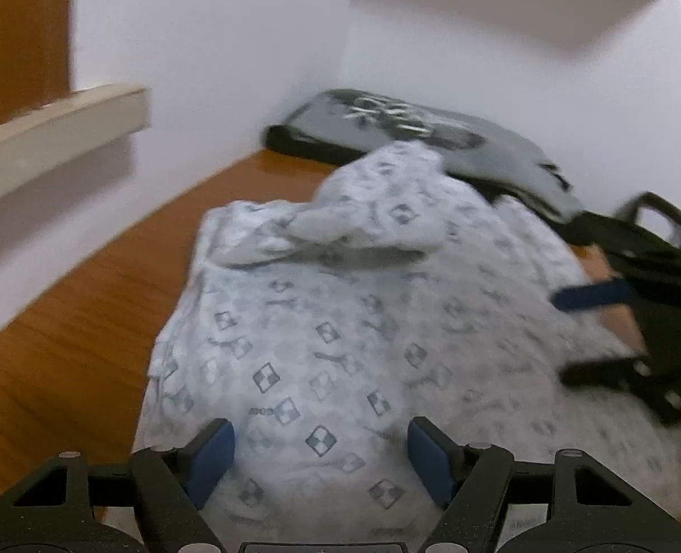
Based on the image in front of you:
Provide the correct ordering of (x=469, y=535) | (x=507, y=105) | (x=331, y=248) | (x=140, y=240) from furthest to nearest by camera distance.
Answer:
(x=507, y=105), (x=140, y=240), (x=331, y=248), (x=469, y=535)

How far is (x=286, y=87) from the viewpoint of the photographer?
18.99 inches

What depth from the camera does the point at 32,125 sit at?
143 millimetres

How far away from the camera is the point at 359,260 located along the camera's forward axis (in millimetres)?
231

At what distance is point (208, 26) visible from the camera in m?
0.297

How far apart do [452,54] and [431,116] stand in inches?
7.93

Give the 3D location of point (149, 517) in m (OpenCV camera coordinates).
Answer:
(-0.036, 0.045, 0.064)

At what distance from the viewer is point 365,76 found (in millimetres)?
674

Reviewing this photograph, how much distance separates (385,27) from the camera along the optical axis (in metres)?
0.617

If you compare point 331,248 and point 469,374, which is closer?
point 469,374

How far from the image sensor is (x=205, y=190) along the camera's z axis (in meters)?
0.355

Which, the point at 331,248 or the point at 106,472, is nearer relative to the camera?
the point at 106,472

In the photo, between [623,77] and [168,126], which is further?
[623,77]

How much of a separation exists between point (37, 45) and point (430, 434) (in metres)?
0.243

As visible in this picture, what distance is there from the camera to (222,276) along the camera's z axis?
0.212m

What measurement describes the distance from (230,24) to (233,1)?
2.3cm

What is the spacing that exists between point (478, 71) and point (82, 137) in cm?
63.2

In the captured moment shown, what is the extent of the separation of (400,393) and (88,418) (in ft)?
0.447

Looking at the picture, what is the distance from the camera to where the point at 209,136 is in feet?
1.181

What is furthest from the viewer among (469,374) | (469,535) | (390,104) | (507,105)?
(507,105)

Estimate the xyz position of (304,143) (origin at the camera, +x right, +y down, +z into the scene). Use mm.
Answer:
(-39, -152, 463)

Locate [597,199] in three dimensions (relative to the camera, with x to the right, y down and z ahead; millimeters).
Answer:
(474, -156, 673)

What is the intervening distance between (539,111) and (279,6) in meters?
0.462
